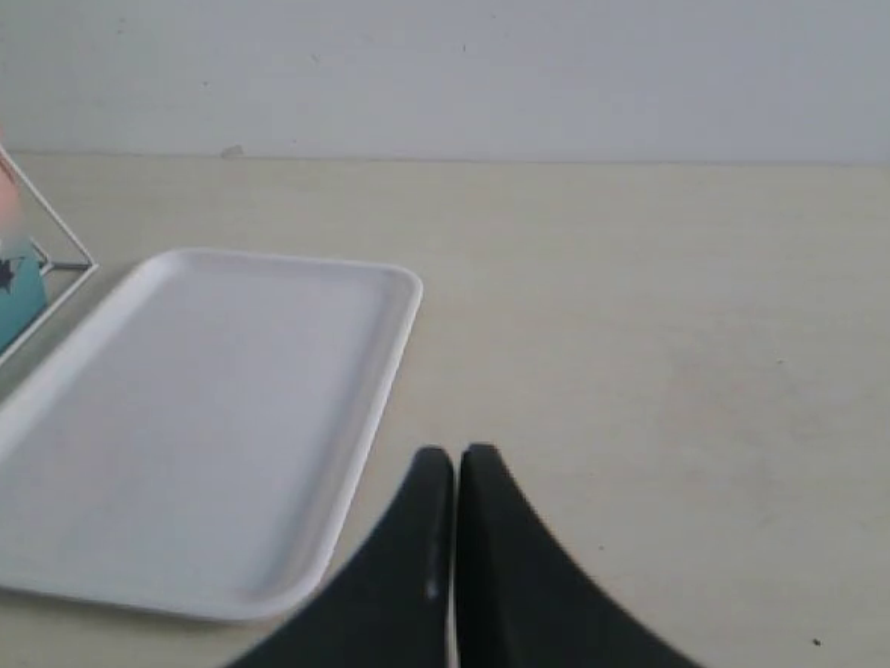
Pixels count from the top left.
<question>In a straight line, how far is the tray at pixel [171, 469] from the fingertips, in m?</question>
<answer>0.280</answer>
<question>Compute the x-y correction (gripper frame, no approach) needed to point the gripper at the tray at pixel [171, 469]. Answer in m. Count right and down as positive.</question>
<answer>(-0.137, 0.128)</answer>
